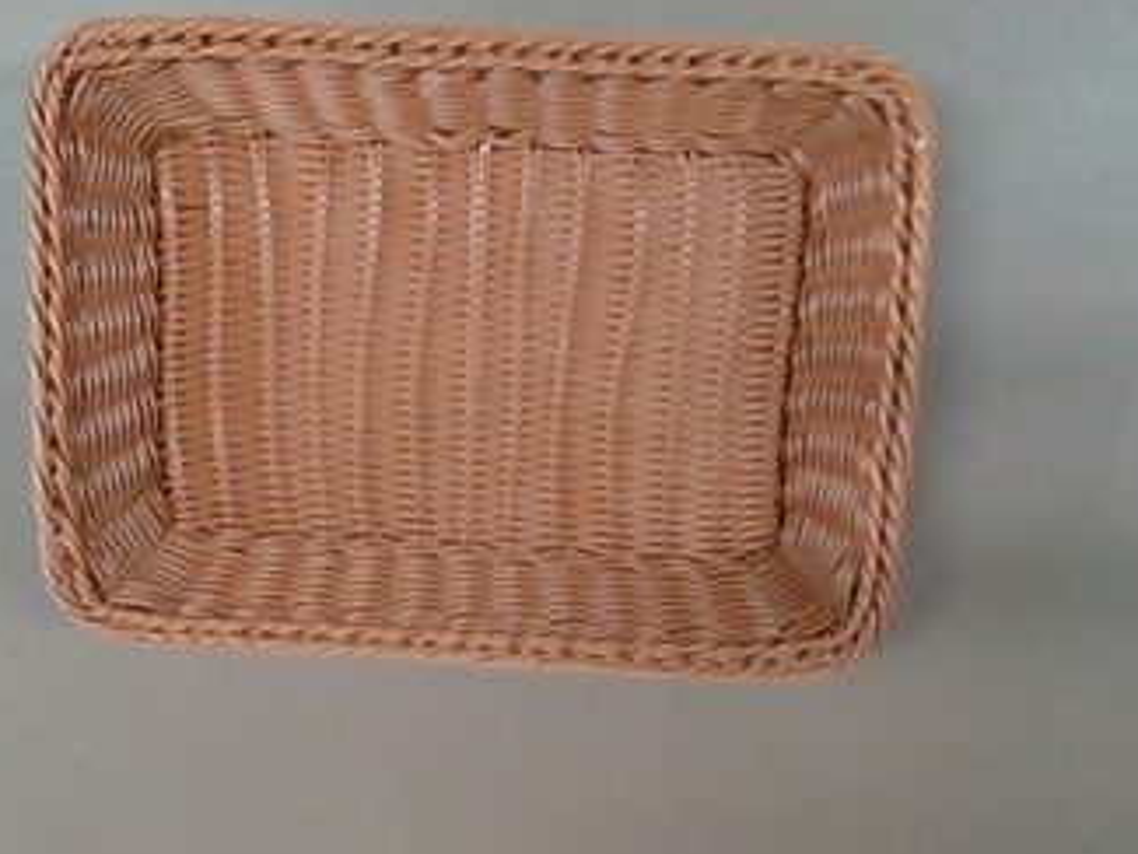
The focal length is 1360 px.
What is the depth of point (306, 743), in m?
0.629
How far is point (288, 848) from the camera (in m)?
0.639
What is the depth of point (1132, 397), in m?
0.584
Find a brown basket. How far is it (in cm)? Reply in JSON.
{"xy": [453, 341], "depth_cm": 58.7}
